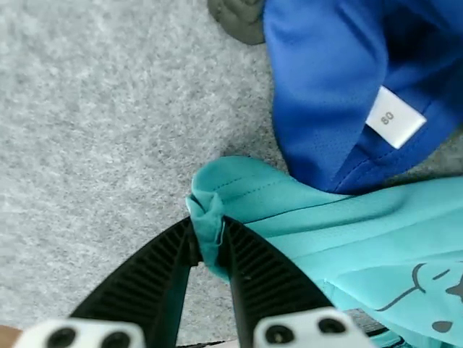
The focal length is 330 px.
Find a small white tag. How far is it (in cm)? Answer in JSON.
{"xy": [395, 115], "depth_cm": 11.5}
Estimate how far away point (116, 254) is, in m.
0.181
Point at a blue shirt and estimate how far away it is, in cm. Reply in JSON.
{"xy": [339, 72], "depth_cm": 11.3}
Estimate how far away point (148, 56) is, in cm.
12.2
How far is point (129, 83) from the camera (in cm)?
12.8
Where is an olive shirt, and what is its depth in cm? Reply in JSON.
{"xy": [239, 19], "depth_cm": 10.4}
